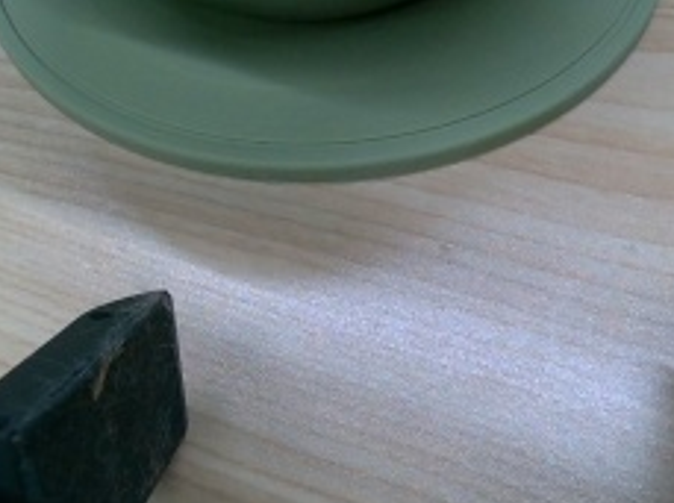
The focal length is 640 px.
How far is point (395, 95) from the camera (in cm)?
12.5
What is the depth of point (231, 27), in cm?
13.2
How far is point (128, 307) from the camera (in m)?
0.080
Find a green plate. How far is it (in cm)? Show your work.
Location: (375, 95)
Opposite edges: (16, 64), (619, 64)
Size in the image = 619 − 16 = 603 px
Real size ≈ 12.4 cm
Distance from the camera = focal length × real size / size in the image = 640 × 12.4 / 603 = 13.2 cm
